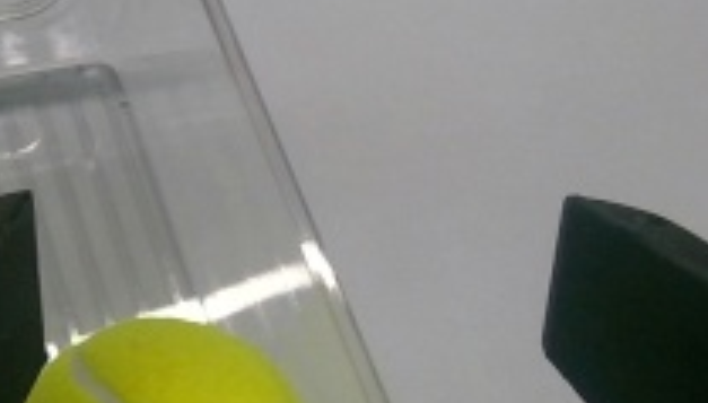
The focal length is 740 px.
From the lens, the spot at pixel (492, 8) is about 305 millimeters away.
Between the spot at pixel (702, 187) and the spot at pixel (204, 272), the distance is 199 millimeters.
In this image, the depth of the spot at pixel (523, 96) is roughly 292 millimeters.
With the spot at pixel (204, 272) set to zero depth, the spot at pixel (431, 79) sits at 64 millimeters.
